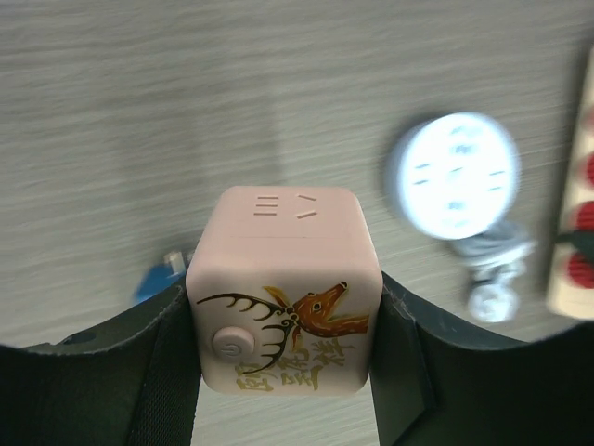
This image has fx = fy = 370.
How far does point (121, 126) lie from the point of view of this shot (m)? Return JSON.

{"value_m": 0.264}

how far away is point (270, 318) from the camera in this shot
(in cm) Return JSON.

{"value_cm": 10.6}

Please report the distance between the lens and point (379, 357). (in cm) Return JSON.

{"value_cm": 11.5}

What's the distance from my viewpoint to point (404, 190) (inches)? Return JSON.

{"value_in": 11.3}

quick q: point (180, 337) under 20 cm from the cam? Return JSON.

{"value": true}

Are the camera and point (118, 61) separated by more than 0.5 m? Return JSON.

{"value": false}

